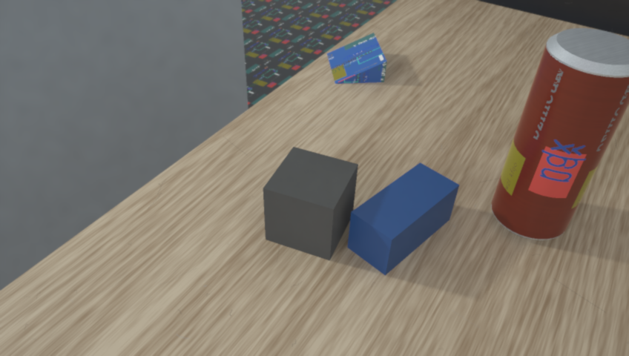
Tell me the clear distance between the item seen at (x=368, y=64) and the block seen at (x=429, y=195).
16.8cm.
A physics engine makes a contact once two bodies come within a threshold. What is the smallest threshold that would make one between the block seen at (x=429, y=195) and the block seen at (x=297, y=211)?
0.7cm.
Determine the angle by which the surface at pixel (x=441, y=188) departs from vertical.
90 deg.
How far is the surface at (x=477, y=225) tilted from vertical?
90 deg.
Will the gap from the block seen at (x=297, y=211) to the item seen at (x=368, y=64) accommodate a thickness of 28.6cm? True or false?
False.
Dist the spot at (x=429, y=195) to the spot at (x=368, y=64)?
21.1cm.
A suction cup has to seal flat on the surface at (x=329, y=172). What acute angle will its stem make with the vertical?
0 deg.
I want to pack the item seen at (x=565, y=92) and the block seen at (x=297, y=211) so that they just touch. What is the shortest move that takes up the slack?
10.0cm.
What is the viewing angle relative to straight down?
49 deg.
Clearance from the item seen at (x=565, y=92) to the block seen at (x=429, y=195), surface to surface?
3.1cm.
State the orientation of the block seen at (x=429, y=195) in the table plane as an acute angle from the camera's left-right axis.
45 deg.
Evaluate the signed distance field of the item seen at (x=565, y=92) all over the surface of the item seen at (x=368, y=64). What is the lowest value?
17.9cm.
